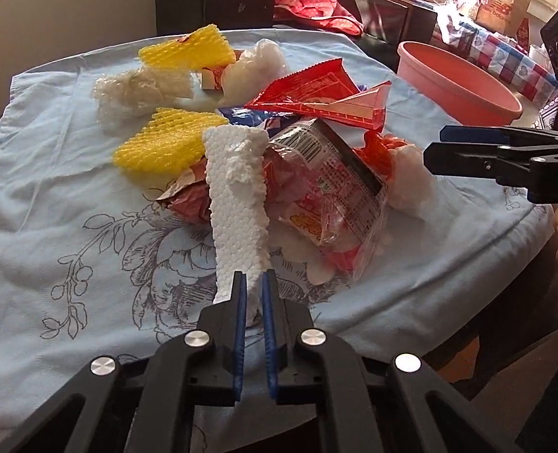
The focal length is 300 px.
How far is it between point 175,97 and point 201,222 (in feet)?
0.48

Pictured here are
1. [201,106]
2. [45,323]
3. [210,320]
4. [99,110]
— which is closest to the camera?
[210,320]

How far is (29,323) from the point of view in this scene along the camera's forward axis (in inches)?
4.60

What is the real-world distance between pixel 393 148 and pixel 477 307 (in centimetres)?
11.8

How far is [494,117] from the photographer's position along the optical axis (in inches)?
12.01

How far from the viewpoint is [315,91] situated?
21.3cm

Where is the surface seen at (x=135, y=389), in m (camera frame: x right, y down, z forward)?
(-0.035, 0.042, 0.063)

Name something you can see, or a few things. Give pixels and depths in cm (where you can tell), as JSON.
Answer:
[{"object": "pink basin", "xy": [455, 82]}, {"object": "white foam strip", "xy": [238, 205], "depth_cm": 14.2}]

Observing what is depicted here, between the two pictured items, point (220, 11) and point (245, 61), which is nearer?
point (245, 61)

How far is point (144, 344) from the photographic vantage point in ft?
0.40

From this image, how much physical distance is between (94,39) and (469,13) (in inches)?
81.36

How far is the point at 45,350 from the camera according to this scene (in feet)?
0.36

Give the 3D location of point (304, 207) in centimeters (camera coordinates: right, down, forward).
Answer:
(1.5, -1.1, 17.6)

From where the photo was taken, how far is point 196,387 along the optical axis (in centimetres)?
6.5

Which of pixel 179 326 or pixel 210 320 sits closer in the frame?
pixel 210 320

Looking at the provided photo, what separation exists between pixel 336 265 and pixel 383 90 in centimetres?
12.6

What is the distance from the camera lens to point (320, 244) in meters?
0.17

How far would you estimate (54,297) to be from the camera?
131mm
